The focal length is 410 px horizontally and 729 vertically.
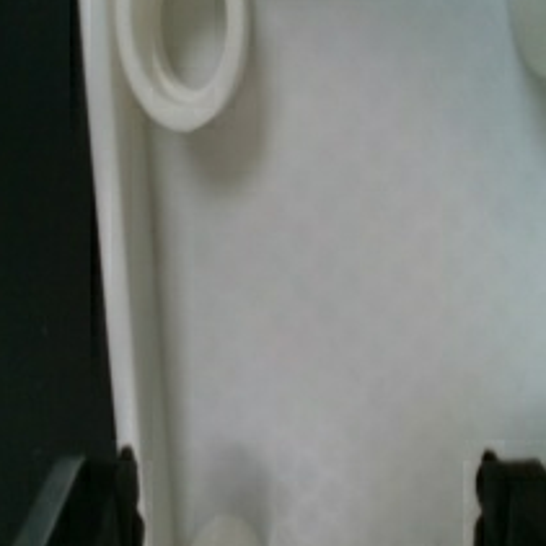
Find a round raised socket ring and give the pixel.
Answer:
[185, 50]

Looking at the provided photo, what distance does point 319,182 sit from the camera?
0.14 m

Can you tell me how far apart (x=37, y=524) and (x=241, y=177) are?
8.5cm

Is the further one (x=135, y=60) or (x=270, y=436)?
(x=270, y=436)

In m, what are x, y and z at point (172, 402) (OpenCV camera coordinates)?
(-0.036, 0.026, 0.148)

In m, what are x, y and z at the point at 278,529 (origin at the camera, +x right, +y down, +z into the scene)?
(0.002, 0.055, 0.156)

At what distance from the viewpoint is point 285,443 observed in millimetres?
151

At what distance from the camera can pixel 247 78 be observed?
13.3cm

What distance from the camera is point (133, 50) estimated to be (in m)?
0.12

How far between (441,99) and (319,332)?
60 mm

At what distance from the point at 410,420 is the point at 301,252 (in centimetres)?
5.4

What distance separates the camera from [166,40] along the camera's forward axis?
0.13m

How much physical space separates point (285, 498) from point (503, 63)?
11.3 centimetres

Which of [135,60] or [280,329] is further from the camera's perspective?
[280,329]

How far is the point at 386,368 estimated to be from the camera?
14.8cm

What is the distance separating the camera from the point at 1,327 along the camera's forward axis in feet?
0.48

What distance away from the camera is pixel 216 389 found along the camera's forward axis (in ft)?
0.49
